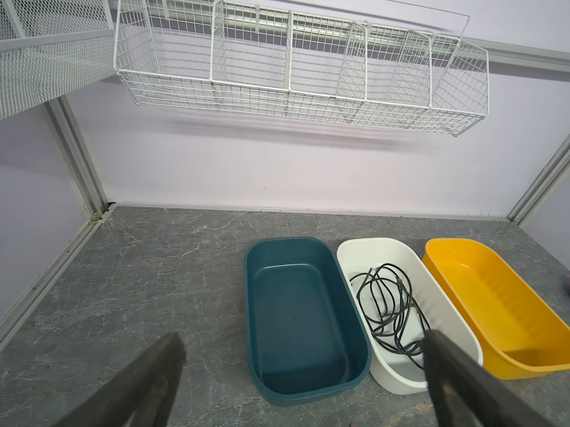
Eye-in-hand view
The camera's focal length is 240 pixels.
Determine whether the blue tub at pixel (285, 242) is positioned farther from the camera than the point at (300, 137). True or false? False
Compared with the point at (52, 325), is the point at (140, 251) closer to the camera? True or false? False
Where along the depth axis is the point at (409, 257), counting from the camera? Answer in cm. 46.7 cm
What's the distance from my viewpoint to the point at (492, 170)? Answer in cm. 64.1 cm
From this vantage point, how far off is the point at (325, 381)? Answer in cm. 34.1 cm
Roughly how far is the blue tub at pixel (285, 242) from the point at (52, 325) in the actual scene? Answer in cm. 37.3 cm
